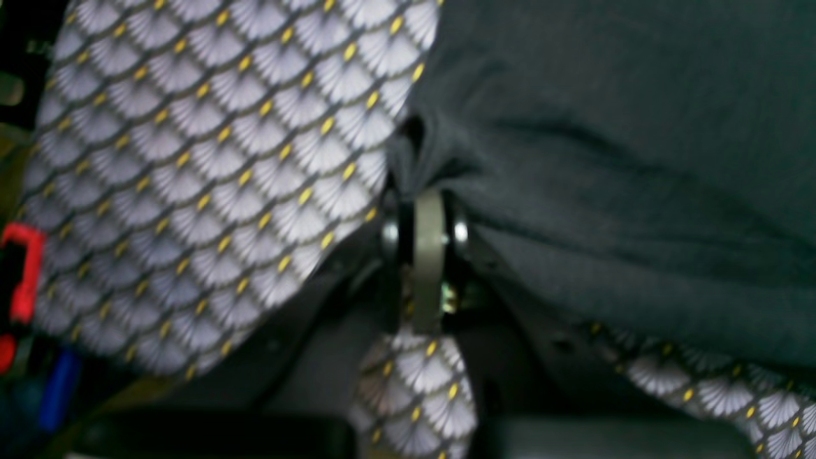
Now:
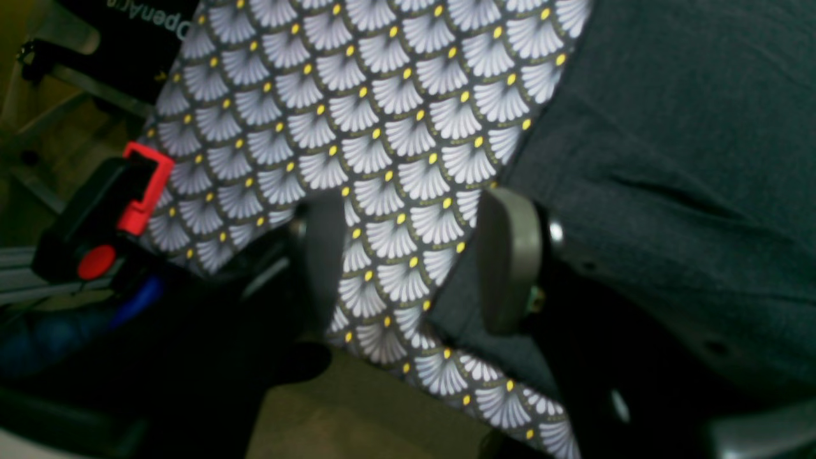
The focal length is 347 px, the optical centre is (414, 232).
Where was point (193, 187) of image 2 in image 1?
[66, 259]
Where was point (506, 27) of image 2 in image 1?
[358, 45]
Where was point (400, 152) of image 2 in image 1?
[272, 192]
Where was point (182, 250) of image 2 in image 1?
[70, 325]
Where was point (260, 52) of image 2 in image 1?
[109, 105]
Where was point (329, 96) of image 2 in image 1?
[189, 143]
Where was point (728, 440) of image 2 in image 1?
on the gripper
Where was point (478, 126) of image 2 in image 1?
[346, 155]
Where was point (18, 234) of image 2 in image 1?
out of view
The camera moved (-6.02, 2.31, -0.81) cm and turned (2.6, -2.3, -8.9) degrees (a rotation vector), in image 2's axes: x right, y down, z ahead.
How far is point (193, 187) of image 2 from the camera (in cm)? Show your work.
In image 1: (66, 259)
Lens distortion: small
Without the rotation = (66, 259) rotated by (-2.6, 2.3, 8.9) degrees = (91, 222)
Shift in x = 91 - 193 = -102 px
Pixels from centre = 91 - 414 = -323 px
Depth = (focal length * move right - pixels from centre * move ahead) / shift = (347 * (-6.02) - (-323) * (-0.81)) / (-102) = (-2088.94 - 261.63) / (-102) = -2350.57 / (-102) = 23.0 cm
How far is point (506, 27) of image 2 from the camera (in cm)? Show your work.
In image 1: (358, 45)
Lens distortion: small
Without the rotation = (358, 45) rotated by (-2.6, 2.3, 8.9) degrees = (401, 60)
Shift in x = 401 - 506 = -105 px
Pixels from centre = 401 - 414 = -13 px
Depth = (focal length * move right - pixels from centre * move ahead) / shift = (347 * (-6.02) - (-13) * (-0.81)) / (-105) = (-2088.94 - 10.53) / (-105) = -2099.47 / (-105) = 20.0 cm
